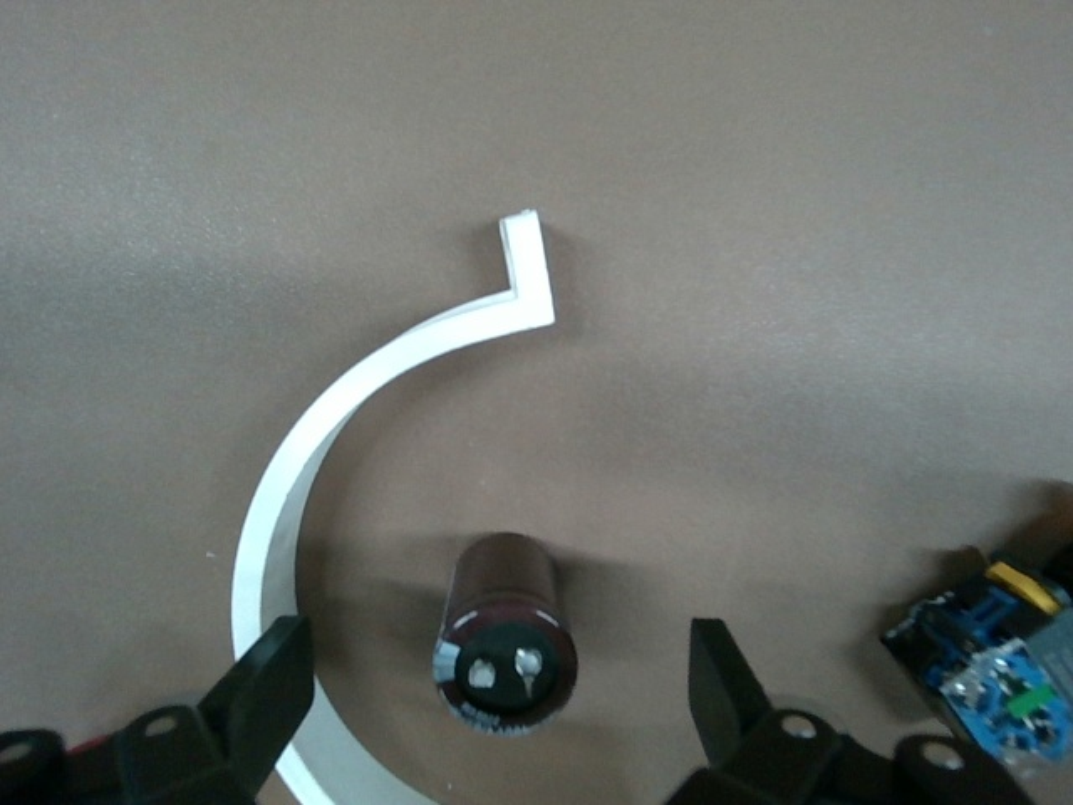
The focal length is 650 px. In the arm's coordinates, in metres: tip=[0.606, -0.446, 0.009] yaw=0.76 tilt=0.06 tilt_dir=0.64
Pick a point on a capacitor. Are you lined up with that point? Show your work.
Capacitor: at (505, 658)
Going straight down, the gripper lands at: (501, 655)
Error right in the picture ≈ 0.002 m
Error up in the picture ≈ 0.015 m
Picture right, in the arm's axes = (cos(yaw), sin(yaw)) = (cos(0.76), sin(0.76)) = (0.725, 0.689)
Picture up, in the arm's axes = (-sin(yaw), cos(yaw)) = (-0.689, 0.725)
Move = error right · picture right + error up · picture up = 0.002 · (0.725, 0.689) + 0.015 · (-0.689, 0.725) = (-0.009, 0.012) m
Target = tip + move = (0.606, -0.446) + (-0.009, 0.012) = (0.597, -0.434) m
Length of the move = √((-0.009)² + 0.012²) = 0.015 m
Lined up (within 0.02 m)? 0.015 < 0.02, so yes
